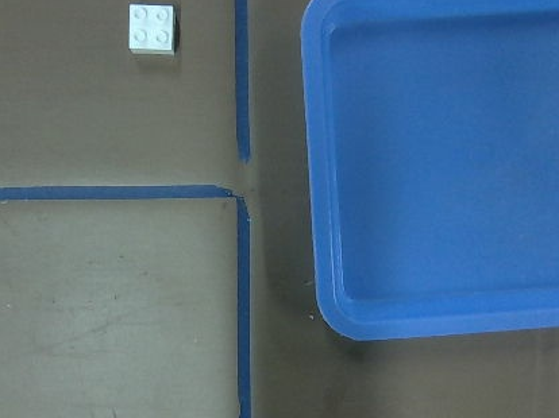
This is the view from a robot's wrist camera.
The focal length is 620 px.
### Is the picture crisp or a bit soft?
A bit soft

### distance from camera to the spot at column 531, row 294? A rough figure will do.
0.51 m

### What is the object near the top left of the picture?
A toy building brick

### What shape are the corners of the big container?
Rounded

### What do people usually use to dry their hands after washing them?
A towel

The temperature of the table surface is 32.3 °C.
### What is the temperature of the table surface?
32.3 °C

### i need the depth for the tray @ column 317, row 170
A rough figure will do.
0.46 m

